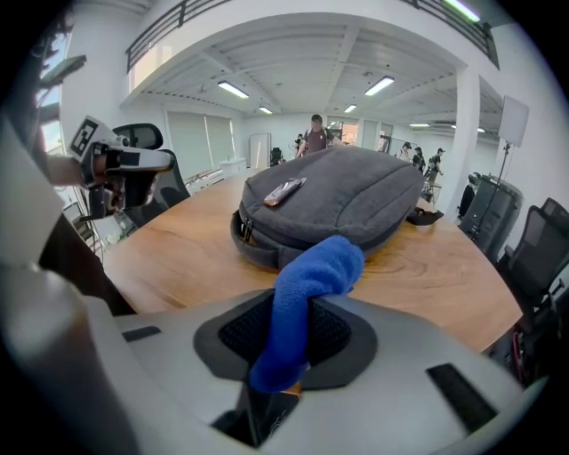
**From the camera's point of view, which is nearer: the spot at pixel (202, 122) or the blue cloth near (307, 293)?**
blue cloth near (307, 293)

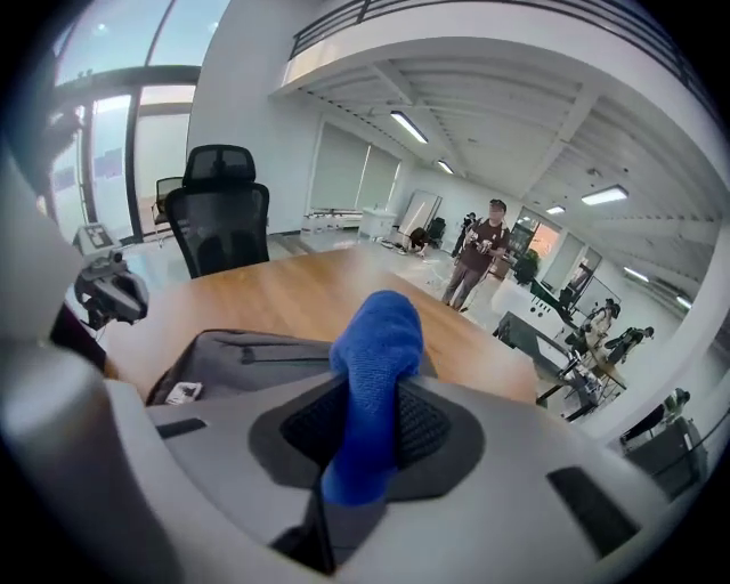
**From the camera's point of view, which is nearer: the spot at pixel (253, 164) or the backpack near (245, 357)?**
backpack near (245, 357)

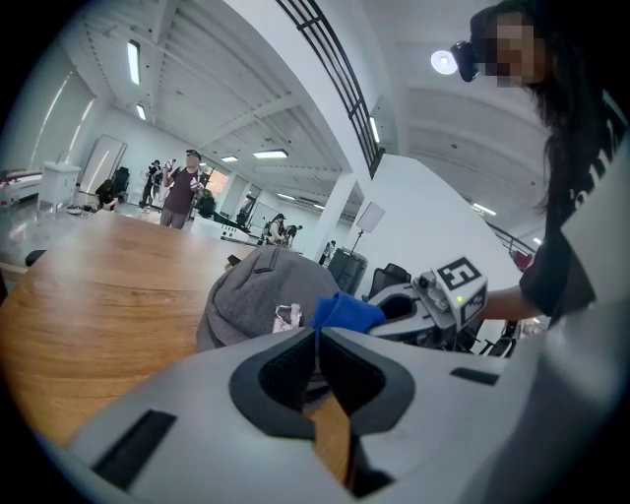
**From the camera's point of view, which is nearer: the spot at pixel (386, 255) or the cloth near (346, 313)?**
cloth near (346, 313)

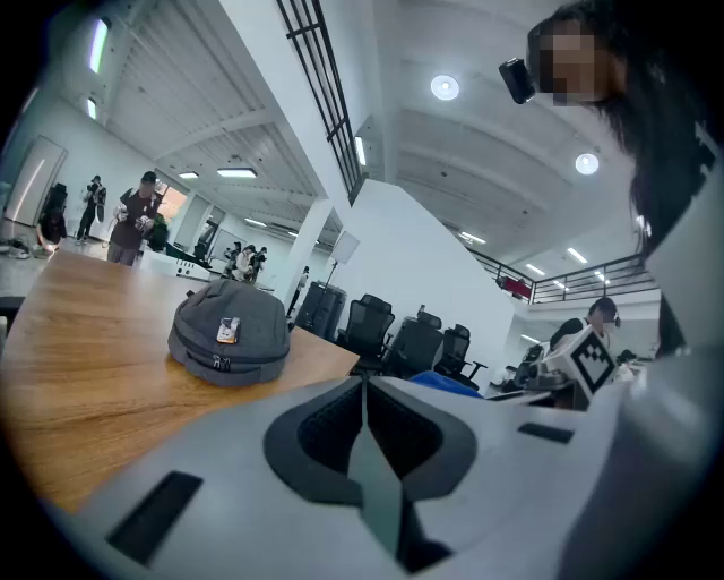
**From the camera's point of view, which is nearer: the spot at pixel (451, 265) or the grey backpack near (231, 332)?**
grey backpack near (231, 332)

